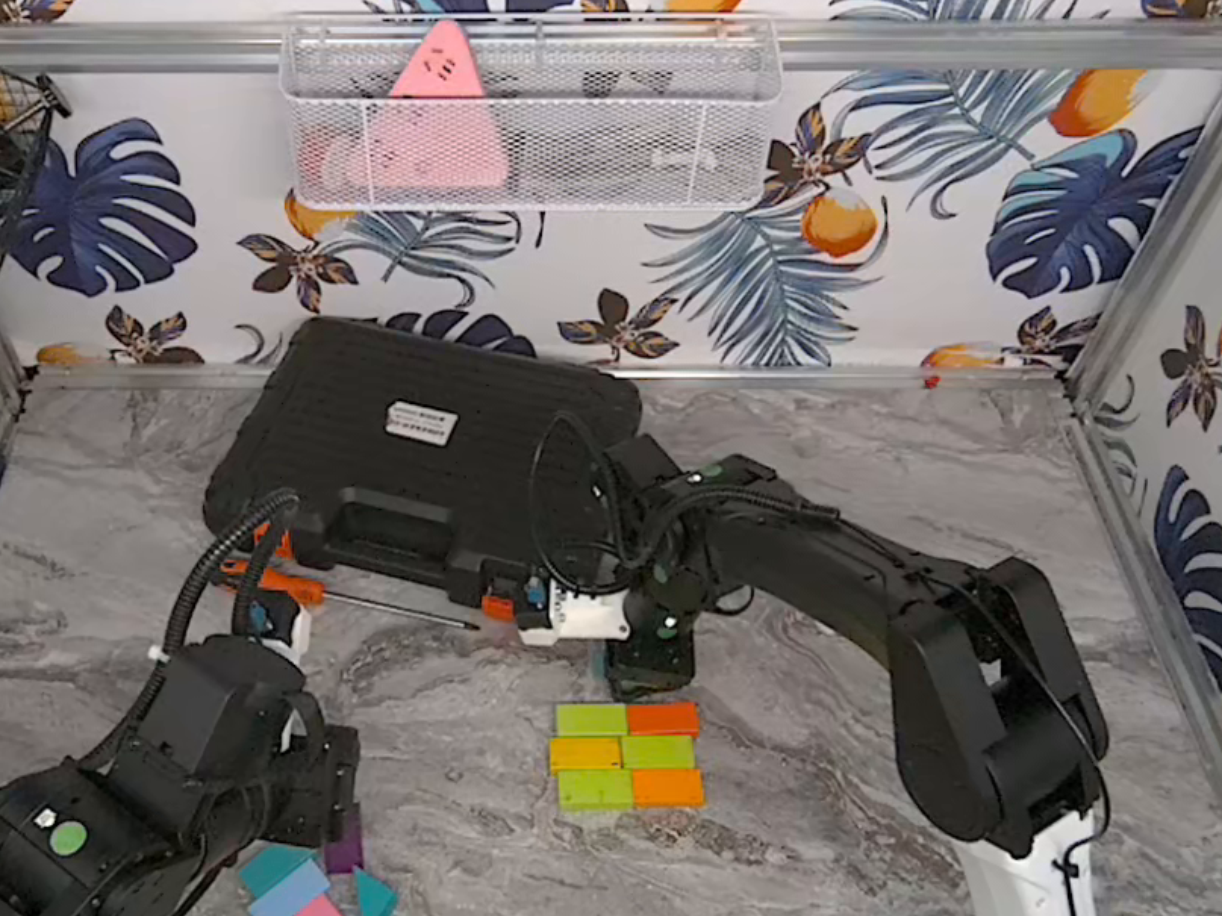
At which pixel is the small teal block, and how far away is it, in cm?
(376, 906), 86.1 cm
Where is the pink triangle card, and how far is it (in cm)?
(436, 112), 94.0 cm
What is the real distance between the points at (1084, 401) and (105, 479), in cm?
106.5
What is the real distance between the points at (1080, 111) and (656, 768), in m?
0.706
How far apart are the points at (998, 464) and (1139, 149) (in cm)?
32.3
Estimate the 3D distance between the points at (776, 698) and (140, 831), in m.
0.635
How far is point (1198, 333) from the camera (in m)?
1.086
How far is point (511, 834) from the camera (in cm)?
91.5
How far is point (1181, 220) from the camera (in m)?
1.067
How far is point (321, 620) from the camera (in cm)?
104.8
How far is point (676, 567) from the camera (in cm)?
77.5
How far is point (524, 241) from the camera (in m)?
1.150
